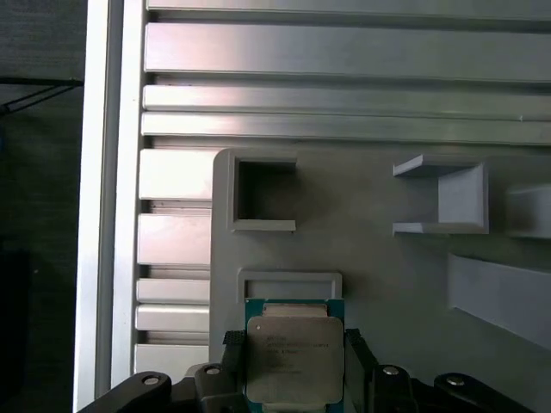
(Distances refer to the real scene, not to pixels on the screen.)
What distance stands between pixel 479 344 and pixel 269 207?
0.149 metres

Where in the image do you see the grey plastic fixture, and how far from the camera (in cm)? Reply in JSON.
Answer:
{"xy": [379, 284], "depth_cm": 20.2}

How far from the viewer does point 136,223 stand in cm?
21.0

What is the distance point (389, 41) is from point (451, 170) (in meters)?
0.094

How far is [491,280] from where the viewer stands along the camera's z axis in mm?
166

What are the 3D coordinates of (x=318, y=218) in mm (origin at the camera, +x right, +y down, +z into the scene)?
(27, 5, 203)

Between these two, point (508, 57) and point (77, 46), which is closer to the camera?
point (508, 57)

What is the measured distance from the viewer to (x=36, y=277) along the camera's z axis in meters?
1.046

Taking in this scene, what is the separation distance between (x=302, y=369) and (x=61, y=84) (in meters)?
1.067

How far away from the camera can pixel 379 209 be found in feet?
0.667

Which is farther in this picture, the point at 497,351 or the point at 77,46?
the point at 77,46

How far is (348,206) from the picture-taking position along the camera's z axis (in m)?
0.203

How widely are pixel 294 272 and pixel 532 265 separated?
14.4 cm

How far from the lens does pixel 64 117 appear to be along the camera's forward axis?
107.3cm

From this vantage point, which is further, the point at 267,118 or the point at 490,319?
the point at 267,118

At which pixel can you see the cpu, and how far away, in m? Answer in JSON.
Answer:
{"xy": [292, 366], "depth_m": 0.148}

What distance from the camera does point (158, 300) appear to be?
0.208m

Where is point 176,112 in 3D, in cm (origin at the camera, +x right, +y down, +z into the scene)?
(-6.1, -6.1, 21.2)

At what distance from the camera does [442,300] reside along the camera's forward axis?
20.2 cm
